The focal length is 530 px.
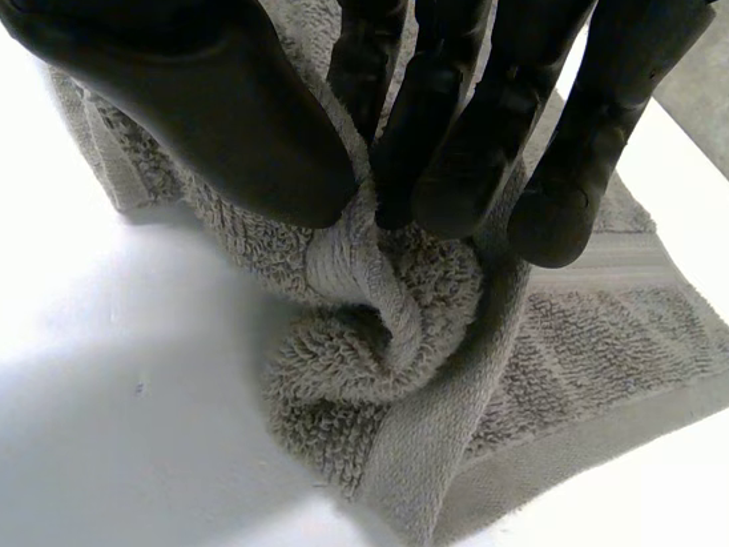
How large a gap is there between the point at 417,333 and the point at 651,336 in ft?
0.543

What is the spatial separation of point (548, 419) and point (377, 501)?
7.8cm

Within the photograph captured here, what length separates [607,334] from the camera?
22.2 cm

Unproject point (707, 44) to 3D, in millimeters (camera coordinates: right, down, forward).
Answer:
(382, -256, 565)

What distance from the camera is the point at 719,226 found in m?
0.432

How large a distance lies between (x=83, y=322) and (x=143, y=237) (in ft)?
0.095

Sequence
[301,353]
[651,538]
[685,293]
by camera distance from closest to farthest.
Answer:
[301,353], [651,538], [685,293]

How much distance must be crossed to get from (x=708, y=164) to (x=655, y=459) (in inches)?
19.02

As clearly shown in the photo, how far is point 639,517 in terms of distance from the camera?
0.179 metres

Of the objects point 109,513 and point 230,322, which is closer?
point 109,513

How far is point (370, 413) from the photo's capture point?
0.449 feet

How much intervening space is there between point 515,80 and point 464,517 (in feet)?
0.379

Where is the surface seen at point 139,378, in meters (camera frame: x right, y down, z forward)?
(-0.053, 0.025, 0.124)

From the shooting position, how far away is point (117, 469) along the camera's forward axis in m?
0.113

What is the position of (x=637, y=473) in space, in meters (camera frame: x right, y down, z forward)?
(0.101, 0.074, 0.189)

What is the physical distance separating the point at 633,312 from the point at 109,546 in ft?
0.749

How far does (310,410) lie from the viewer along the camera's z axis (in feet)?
0.448

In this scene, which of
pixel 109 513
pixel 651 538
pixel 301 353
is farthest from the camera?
pixel 651 538

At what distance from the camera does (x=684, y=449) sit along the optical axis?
0.694ft

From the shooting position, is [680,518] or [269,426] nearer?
[269,426]

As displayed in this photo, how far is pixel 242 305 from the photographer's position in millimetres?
146

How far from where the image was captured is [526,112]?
0.382 ft

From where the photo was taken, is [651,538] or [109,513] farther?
[651,538]
